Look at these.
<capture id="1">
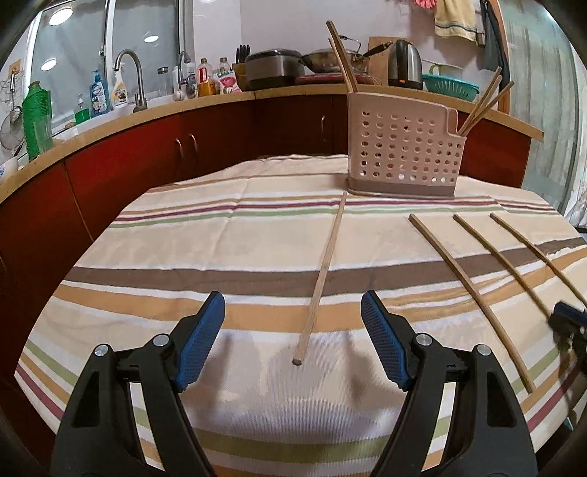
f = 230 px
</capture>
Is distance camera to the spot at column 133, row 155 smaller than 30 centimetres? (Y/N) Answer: N
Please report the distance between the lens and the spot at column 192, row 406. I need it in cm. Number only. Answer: 9.8
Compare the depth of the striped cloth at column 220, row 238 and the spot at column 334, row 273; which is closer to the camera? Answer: spot at column 334, row 273
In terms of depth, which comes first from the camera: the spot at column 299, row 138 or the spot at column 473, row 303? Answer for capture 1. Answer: spot at column 473, row 303
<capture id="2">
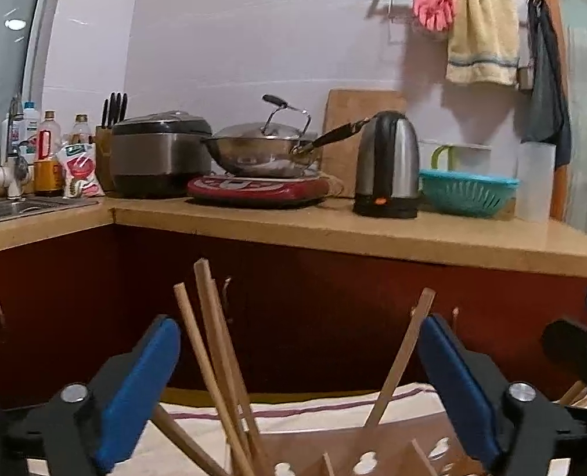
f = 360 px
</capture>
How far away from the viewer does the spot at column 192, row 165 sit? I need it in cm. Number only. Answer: 95.3
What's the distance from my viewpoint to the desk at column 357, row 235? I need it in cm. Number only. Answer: 58.7
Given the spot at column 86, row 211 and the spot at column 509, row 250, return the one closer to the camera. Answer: spot at column 509, row 250
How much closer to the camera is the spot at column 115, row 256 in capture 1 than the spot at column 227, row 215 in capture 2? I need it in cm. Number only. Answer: 47.7
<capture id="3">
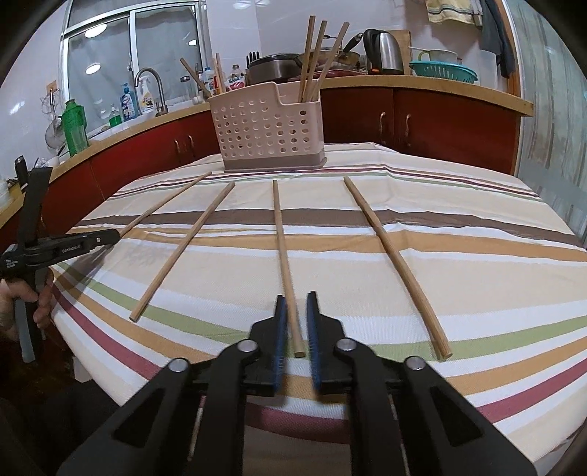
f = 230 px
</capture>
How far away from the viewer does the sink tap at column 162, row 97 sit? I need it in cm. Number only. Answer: 91.1
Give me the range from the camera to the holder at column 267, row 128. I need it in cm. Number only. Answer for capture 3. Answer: 30.7
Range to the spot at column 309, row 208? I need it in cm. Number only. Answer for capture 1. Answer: 28.5
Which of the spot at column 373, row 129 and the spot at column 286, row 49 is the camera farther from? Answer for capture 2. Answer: spot at column 286, row 49
